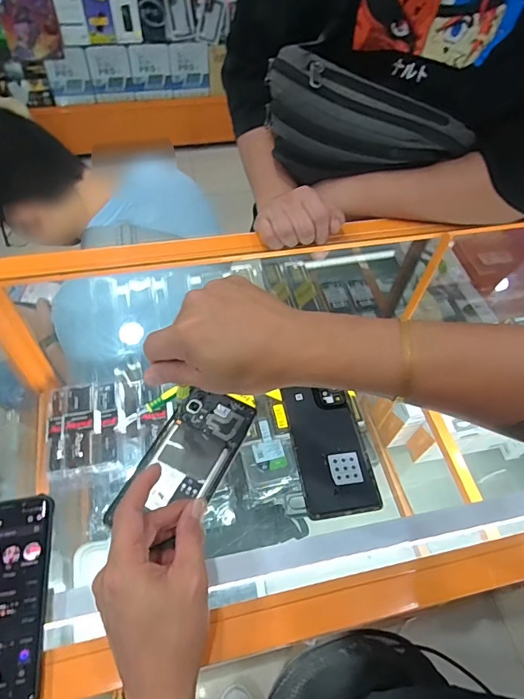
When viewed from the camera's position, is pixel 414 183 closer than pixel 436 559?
No

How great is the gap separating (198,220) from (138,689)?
2.448 feet

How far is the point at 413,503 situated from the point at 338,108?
97.0 centimetres

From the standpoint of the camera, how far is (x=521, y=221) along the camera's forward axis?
619 mm

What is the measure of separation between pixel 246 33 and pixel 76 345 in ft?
1.794

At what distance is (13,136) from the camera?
0.706m

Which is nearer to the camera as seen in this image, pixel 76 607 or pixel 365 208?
pixel 76 607

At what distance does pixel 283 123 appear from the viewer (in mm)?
606

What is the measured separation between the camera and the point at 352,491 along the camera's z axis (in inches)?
16.42

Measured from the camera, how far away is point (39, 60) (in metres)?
2.002

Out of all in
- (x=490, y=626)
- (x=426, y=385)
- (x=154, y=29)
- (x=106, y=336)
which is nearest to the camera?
(x=426, y=385)

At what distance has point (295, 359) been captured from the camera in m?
0.302

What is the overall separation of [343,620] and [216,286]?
287 millimetres

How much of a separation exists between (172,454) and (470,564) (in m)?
0.274

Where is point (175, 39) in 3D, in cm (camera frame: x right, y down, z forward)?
(-39.4, -141.3, 206.2)

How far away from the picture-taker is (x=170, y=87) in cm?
221.5

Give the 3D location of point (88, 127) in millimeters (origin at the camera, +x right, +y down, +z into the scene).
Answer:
(-874, -1119, 2283)

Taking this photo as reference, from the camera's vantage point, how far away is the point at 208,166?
2.547 m

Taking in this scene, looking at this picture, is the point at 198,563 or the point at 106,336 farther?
the point at 106,336

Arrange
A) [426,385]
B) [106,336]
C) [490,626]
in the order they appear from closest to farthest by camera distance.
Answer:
[426,385] < [106,336] < [490,626]

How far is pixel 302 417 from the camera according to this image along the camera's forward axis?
0.456m

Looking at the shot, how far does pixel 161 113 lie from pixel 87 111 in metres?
0.358

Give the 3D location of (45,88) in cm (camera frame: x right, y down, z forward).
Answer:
(-100.2, -120.8, 209.7)
